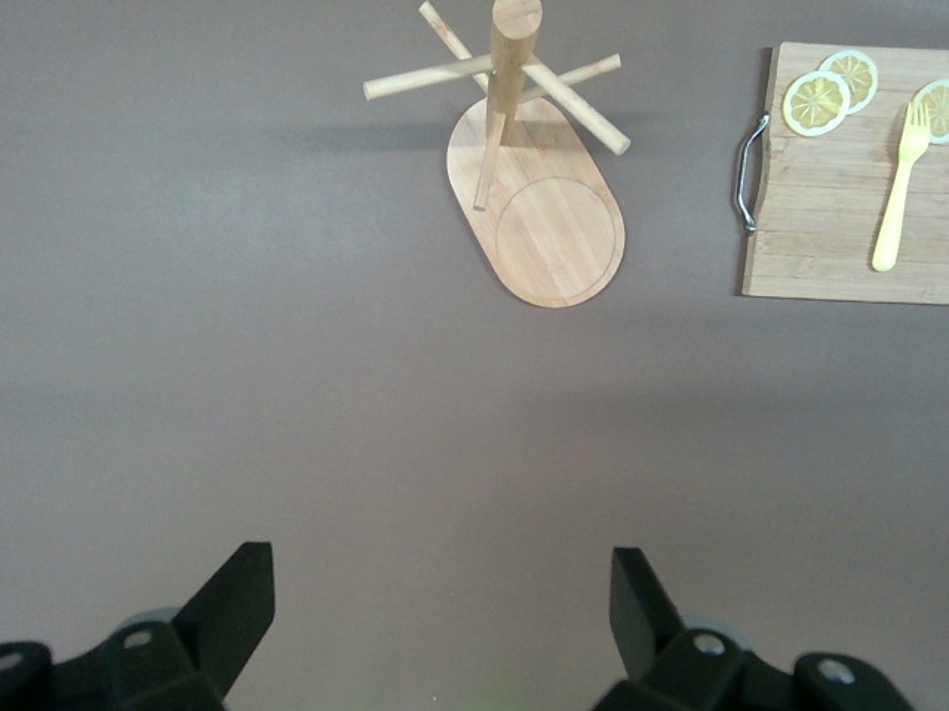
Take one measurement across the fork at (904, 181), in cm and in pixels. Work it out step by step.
Real size ≈ 15.7 cm
Opposite edges: (884, 269), (922, 105)
Size in the image = √((922 − 884)² + (269 − 105)²) = 168 px
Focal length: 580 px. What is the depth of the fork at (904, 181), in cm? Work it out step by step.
Depth = focal length × real size ÷ size in the image = 580 × 15.7 ÷ 168 = 54.2 cm
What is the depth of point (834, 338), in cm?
60.7
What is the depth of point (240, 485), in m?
0.63
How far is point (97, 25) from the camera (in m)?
0.55
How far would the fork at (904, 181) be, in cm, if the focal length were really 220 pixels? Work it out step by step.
Depth = focal length × real size ÷ size in the image = 220 × 15.7 ÷ 168 = 20.6 cm
